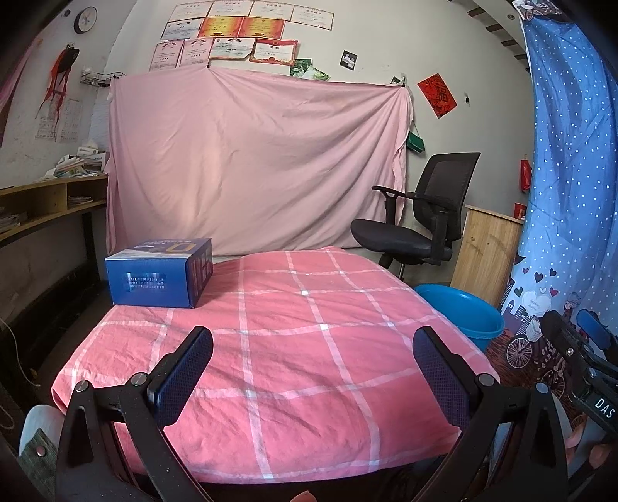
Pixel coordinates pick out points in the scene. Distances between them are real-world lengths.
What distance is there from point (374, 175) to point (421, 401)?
135.9 centimetres

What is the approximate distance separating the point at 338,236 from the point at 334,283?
1015 mm

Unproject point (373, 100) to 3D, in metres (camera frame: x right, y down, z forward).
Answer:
(0.393, -1.004, 1.204)

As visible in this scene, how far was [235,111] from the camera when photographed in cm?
106.9

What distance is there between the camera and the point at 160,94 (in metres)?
0.887

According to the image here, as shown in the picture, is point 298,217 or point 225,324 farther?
point 298,217

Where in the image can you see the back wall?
[373, 45]

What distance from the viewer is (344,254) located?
58.3cm

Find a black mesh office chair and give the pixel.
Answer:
(425, 220)

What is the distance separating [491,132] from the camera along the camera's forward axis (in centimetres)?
152.3

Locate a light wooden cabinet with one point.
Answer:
[487,251]

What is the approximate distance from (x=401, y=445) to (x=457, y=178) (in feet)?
3.598

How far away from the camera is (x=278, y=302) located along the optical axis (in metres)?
0.350

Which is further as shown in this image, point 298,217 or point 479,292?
point 298,217

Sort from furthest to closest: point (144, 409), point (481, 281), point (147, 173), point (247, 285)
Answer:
point (147, 173), point (481, 281), point (247, 285), point (144, 409)

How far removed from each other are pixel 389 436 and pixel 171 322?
0.285 m

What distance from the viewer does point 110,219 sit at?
900 mm

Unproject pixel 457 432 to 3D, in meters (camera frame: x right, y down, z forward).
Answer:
(0.153, 0.179, 0.164)

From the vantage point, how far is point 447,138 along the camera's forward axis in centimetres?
143.6

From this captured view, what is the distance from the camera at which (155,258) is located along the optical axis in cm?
26.9

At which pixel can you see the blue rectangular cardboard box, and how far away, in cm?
(160, 272), 27.4 cm
